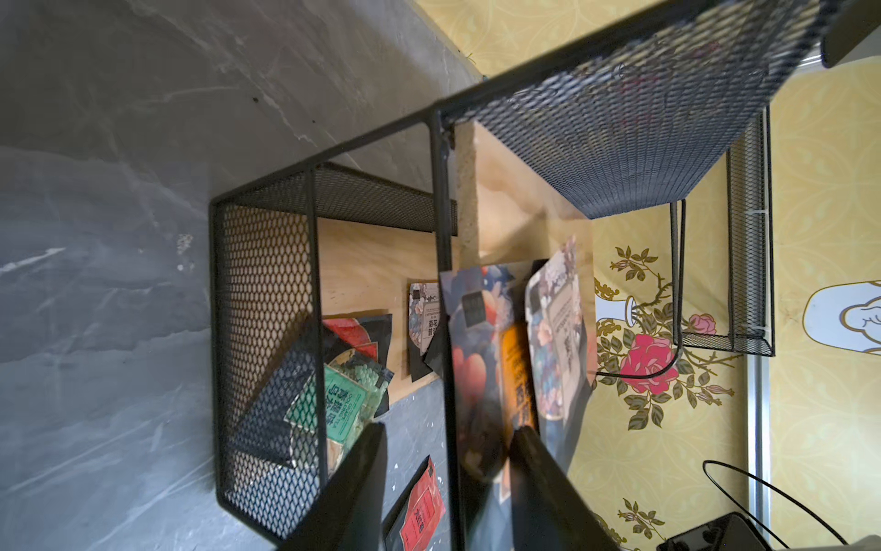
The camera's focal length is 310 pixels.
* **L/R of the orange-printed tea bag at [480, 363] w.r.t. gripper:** right
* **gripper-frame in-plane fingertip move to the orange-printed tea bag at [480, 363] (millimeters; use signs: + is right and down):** (11, -25)
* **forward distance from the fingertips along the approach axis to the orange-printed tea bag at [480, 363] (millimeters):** 5
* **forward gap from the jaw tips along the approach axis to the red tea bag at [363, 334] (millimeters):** 133
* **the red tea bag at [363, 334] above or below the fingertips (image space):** above
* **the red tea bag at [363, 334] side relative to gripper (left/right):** left
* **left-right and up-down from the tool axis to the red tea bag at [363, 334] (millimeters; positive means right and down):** (-62, 66)
